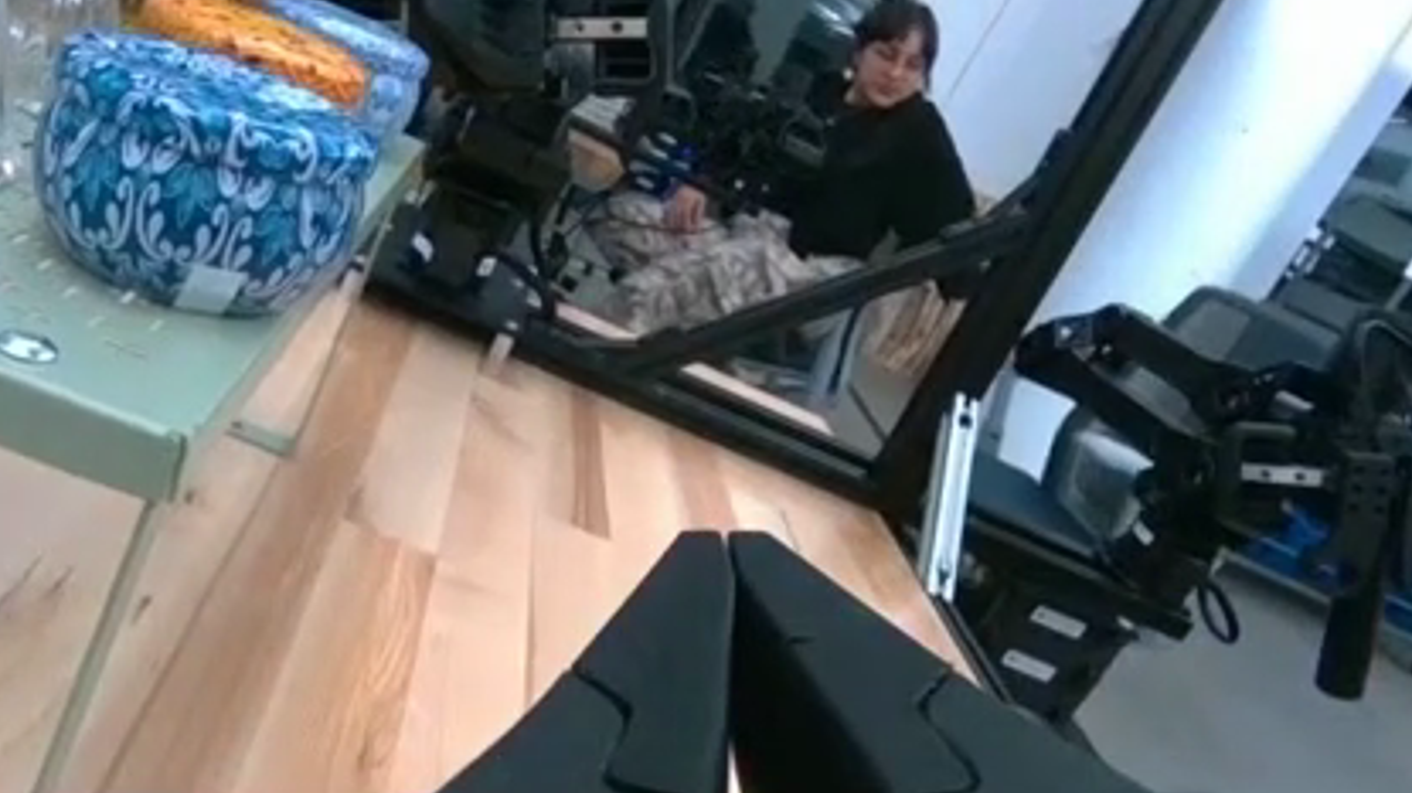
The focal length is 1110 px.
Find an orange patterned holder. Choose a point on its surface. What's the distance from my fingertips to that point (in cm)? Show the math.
Where the fingertips would meet: pixel (731, 591), depth ≈ 11.0 cm
Orange patterned holder: pixel (277, 42), depth ≈ 31.3 cm
Ahead = object depth - fingertip depth = 31.3 - 11.0 = 20.3 cm
Right of the fingertips ≈ -11.0 cm
Down from the fingertips ≈ -12.1 cm
Distance = √(ahead² + right² + down²) = √(20.3² + (-11.0)² + (-12.1)²) = 26.1 cm
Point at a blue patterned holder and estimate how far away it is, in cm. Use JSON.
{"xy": [202, 168], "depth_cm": 19.4}
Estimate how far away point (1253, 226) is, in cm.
357.3
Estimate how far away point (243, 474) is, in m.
0.446
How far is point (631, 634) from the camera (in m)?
0.080
